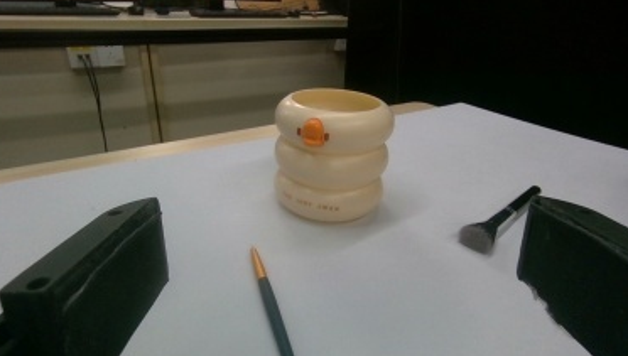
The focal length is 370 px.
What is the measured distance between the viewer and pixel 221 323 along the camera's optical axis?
22.0 cm

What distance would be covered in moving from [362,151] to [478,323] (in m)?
0.146

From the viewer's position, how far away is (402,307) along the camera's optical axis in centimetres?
23.9

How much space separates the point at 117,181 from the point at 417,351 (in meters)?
0.321

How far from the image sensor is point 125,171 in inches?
15.33

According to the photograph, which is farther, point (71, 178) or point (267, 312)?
point (71, 178)

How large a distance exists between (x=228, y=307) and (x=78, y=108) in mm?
1342

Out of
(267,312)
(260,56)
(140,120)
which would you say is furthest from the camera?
(260,56)

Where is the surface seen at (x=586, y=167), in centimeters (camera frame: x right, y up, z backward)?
(34.5, 1.3, -46.8)

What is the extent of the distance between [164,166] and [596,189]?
1.593 ft

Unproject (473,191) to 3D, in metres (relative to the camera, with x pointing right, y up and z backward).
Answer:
(0.170, -0.015, -0.394)

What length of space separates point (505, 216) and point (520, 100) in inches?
38.93

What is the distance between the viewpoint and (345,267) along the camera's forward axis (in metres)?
0.273

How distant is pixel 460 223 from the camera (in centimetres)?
33.6

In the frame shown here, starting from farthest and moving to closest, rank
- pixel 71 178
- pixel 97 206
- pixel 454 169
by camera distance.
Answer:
pixel 454 169 → pixel 71 178 → pixel 97 206

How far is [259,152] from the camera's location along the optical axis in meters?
0.453

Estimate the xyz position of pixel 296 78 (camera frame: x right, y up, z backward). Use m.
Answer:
(-0.089, 0.490, -1.814)

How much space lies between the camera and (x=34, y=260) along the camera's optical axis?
0.259 metres

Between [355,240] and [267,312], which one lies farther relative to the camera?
[355,240]

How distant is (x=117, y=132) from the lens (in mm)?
1389

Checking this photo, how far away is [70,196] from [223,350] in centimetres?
23.8

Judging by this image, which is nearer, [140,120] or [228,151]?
[228,151]

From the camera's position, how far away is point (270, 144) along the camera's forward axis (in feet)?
1.581
